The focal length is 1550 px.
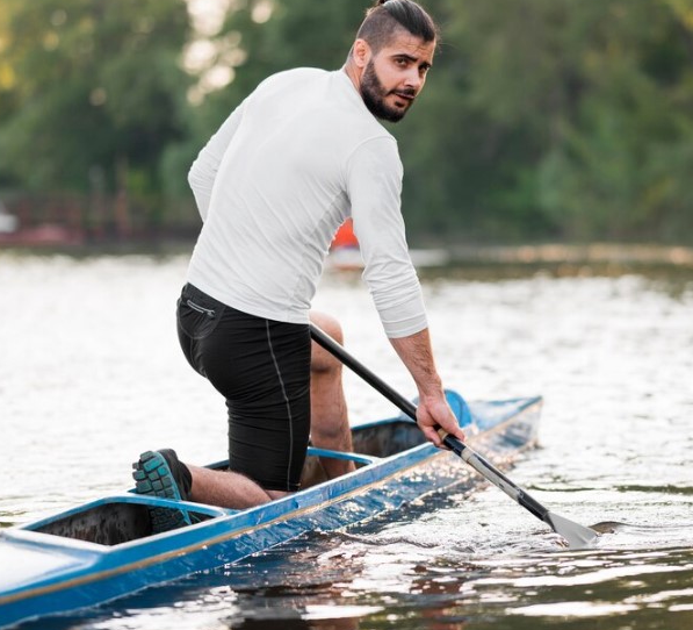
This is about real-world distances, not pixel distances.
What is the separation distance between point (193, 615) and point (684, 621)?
70.9 inches

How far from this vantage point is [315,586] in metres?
6.23

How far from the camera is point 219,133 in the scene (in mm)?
6606

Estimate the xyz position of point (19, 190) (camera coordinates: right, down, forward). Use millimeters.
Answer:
(-16530, -6301, 78033)

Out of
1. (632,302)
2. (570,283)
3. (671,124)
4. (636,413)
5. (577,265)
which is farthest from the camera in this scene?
(671,124)

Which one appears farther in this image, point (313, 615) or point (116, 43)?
point (116, 43)

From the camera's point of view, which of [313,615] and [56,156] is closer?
[313,615]

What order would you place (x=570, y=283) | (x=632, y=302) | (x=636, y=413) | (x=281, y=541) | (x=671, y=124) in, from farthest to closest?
(x=671, y=124) → (x=570, y=283) → (x=632, y=302) → (x=636, y=413) → (x=281, y=541)

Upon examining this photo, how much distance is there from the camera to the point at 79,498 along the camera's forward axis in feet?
27.2

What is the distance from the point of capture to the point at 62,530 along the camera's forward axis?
6222 mm

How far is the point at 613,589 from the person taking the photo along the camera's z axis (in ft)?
20.2

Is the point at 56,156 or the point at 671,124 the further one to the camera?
the point at 56,156

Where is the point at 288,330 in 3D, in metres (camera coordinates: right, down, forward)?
(-0.23, 0.06, 6.24)

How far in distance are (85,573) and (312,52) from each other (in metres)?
54.2

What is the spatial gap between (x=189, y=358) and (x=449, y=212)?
5395 centimetres

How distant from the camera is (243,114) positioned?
20.9 feet

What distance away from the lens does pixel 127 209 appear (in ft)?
214

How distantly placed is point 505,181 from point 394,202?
55891mm

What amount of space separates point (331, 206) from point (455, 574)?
1648 millimetres

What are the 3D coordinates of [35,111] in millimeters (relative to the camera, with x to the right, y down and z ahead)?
(-14477, -9480, 71897)

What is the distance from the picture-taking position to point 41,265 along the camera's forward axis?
3984 cm

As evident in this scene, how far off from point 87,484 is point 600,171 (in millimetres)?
44186

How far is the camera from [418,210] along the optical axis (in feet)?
195
